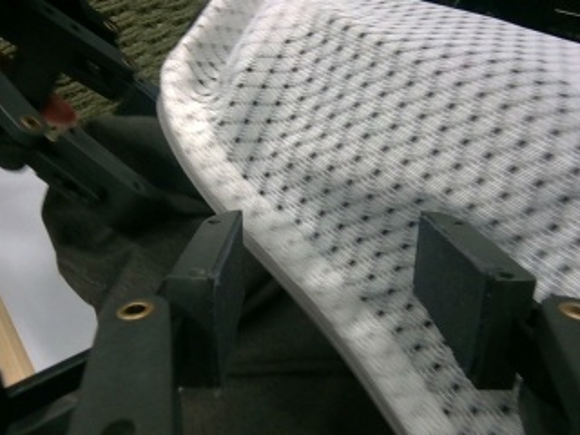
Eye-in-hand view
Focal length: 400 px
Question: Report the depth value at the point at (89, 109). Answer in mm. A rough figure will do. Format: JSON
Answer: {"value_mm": 320}

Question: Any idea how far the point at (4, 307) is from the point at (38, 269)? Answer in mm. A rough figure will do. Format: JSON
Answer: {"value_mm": 26}

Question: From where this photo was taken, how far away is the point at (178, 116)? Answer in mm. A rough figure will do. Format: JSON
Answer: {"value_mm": 147}

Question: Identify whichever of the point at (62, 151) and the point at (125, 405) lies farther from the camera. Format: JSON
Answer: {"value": "point at (62, 151)"}

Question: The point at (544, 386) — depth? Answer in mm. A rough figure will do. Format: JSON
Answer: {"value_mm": 61}

